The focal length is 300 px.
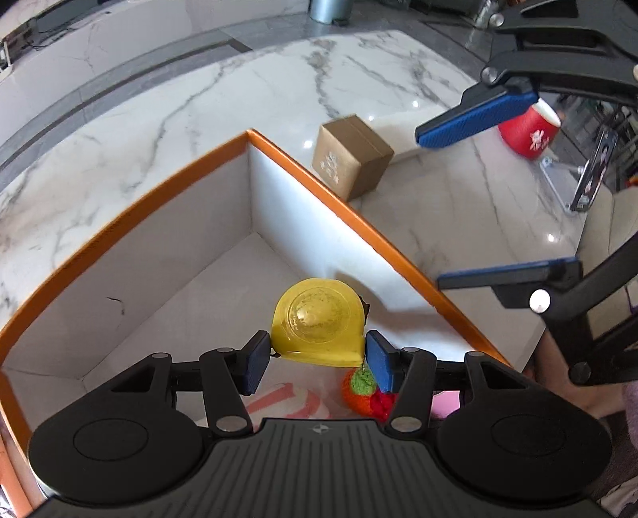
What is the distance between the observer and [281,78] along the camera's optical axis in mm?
361

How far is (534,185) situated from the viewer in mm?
366

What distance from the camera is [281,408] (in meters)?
0.156

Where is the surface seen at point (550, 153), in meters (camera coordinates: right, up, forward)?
(0.451, 0.221, 0.420)

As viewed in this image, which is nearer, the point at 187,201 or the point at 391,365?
the point at 391,365

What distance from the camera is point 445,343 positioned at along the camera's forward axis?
15.0 cm

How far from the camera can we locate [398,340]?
0.630 ft

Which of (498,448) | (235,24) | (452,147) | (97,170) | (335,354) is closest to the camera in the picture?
(498,448)

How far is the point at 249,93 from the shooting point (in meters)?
0.338

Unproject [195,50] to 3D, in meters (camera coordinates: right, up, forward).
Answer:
(-0.582, 1.012, 1.034)

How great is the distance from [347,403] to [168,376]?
0.149 meters

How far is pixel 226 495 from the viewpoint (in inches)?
1.51

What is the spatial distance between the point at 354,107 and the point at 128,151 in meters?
0.289

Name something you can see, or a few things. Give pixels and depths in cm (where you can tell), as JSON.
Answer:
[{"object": "stand", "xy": [595, 171]}, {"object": "red cup", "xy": [528, 130], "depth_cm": 33.9}, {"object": "orange-rimmed white box", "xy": [351, 216], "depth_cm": 14.0}, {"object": "yellow tape measure", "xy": [319, 320], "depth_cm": 15.0}, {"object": "brown cardboard cube", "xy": [351, 157], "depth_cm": 23.7}]

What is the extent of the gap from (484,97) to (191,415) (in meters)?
0.250

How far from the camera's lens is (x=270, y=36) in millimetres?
1153

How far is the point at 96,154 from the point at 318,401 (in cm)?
36.1

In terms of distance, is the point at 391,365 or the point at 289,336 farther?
the point at 289,336
